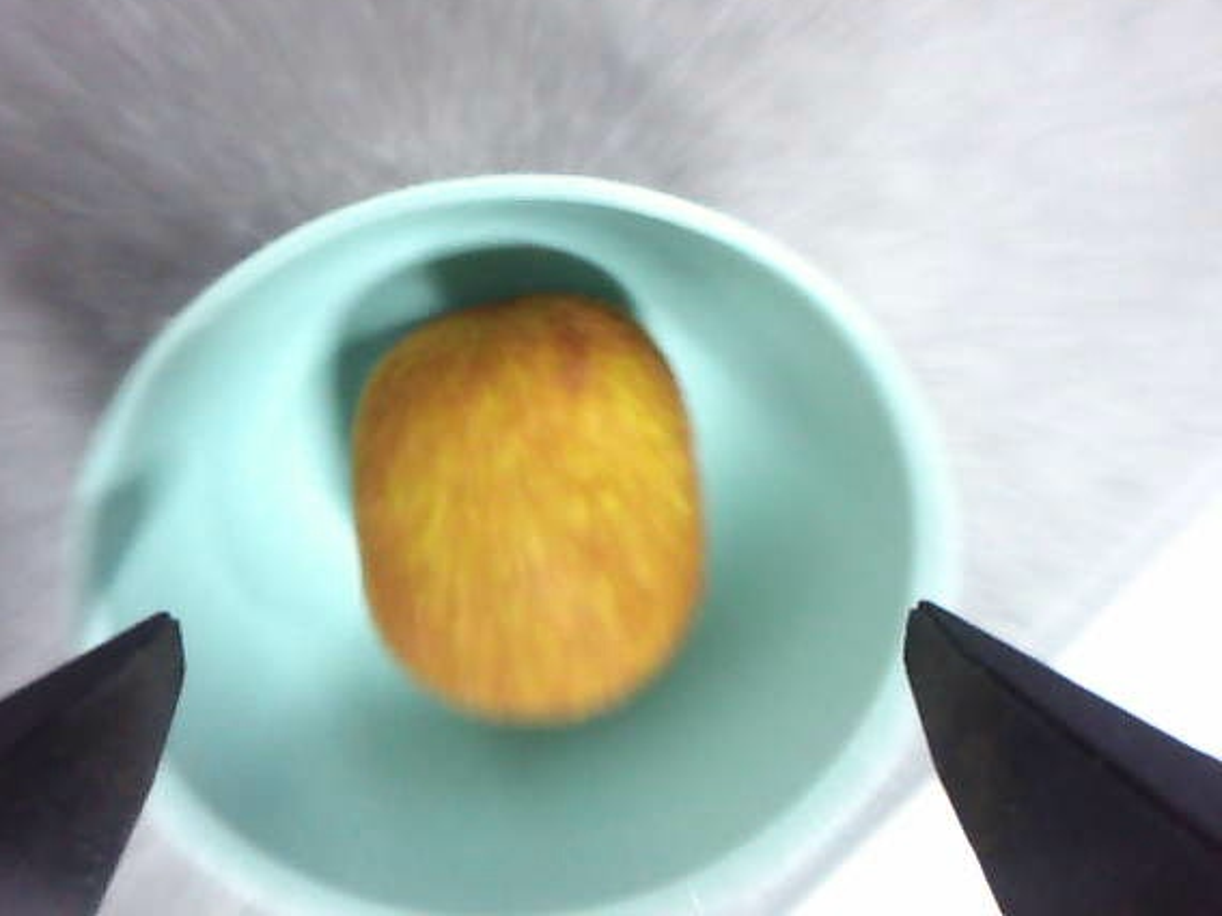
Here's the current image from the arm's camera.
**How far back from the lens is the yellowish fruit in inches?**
roughly 5.7 inches

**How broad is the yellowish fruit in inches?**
roughly 2.2 inches

